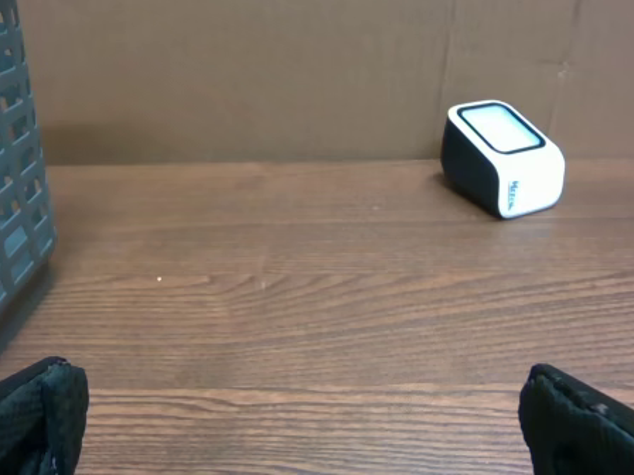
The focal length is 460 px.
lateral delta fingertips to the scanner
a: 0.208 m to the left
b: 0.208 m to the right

b

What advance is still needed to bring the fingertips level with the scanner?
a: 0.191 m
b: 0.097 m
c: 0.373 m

c

